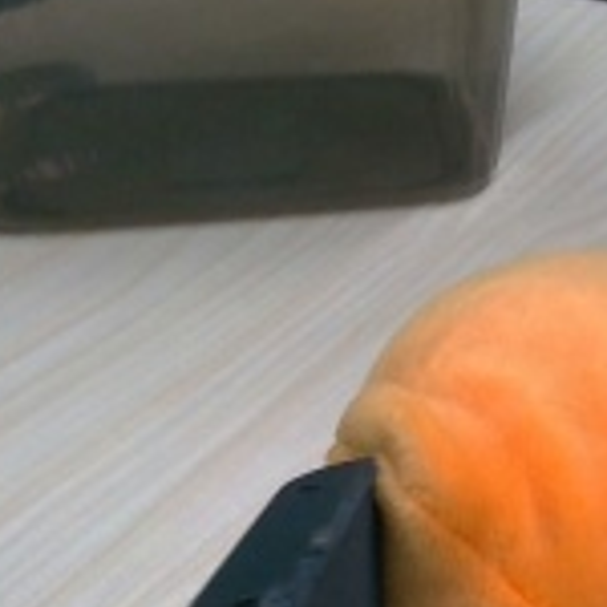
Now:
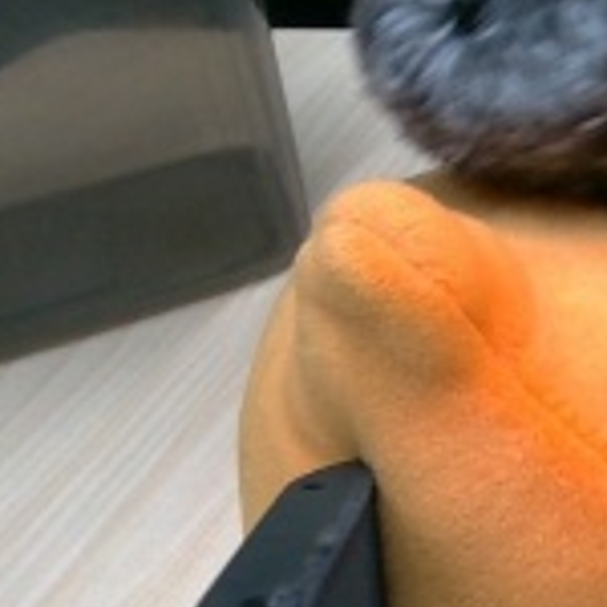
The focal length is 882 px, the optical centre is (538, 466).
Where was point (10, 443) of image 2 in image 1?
[195, 299]
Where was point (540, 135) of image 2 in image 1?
moved
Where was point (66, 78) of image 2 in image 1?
out of view
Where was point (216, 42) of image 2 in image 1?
out of view
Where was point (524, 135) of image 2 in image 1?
moved
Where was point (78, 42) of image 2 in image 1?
out of view
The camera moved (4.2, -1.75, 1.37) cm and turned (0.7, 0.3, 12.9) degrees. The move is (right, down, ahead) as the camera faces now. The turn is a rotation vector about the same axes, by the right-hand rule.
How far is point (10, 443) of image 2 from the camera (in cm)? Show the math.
Match in image 1: (195, 299)
Lens distortion: small
Corrected for the turn = (195, 299) rotated by (-0.7, -0.3, -12.9) degrees = (163, 391)
Disparity in x = 163 - 10 = 153 px
Pixels from centre = 163 - 538 = -375 px
Depth = (focal length * move right - pixels from centre * move ahead) / disparity = (882 * 4.2 - (-375) * 1.37) / 153 = (3704.4 - (-513.75)) / 153 = 4218.15 / 153 = 27.6 cm
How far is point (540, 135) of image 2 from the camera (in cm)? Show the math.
Match in image 1: it moved, so can't triangulate
Depth by eye ≈ 10.3 cm
